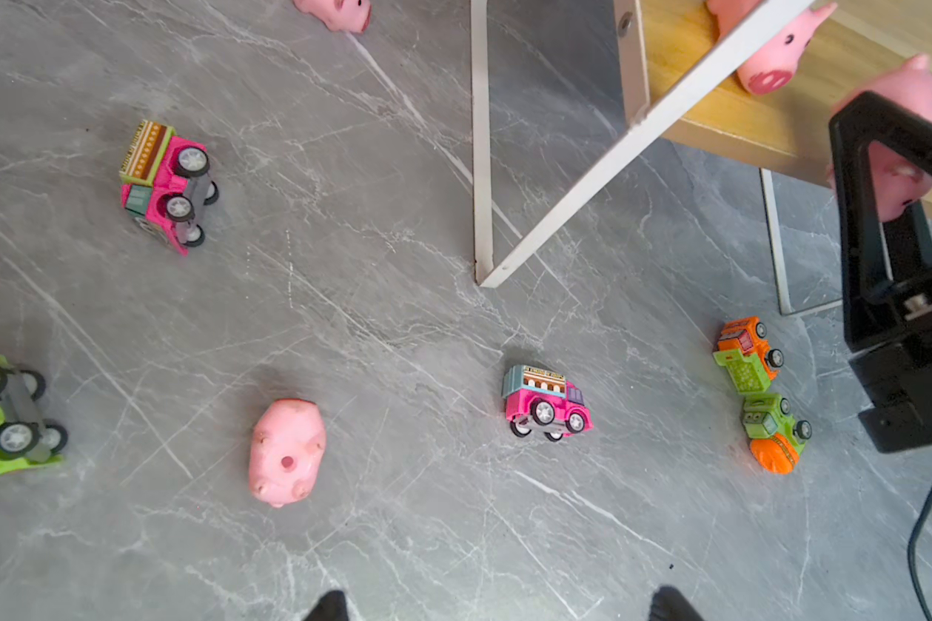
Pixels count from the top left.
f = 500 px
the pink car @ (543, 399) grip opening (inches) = 1.3
